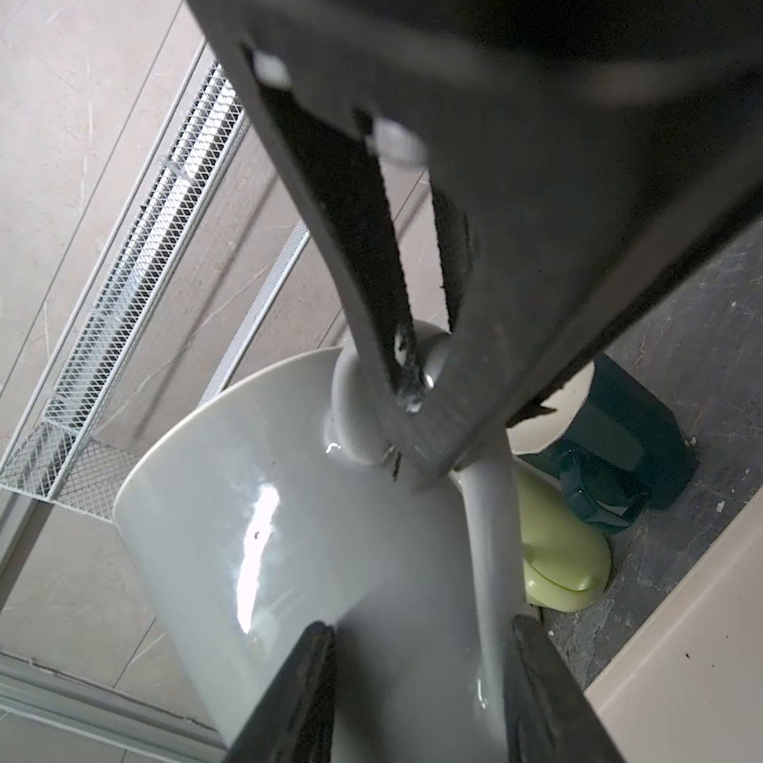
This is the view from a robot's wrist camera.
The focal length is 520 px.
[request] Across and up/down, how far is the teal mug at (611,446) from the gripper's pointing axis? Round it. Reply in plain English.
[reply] To center the teal mug at (611,446) on the tool axis, the gripper moves 0.12 m right and 0.11 m down.
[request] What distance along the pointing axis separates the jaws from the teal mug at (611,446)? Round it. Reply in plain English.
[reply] The along-axis distance from the fingertips to the teal mug at (611,446) works out to 0.21 m.
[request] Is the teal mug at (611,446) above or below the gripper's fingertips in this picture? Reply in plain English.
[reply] The teal mug at (611,446) appears above the gripper's fingertips in the picture.
